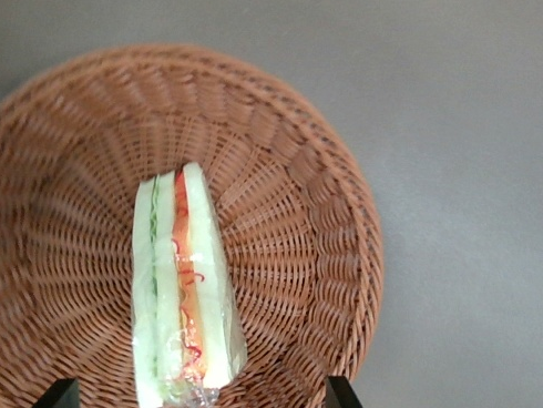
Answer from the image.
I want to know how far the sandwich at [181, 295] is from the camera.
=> 9.2in.
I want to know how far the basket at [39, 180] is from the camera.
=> 12.0in.
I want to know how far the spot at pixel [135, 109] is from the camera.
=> 11.8in.
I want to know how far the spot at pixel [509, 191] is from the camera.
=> 13.3in.
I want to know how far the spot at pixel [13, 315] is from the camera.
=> 12.0in.
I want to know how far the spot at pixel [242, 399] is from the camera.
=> 12.5in.
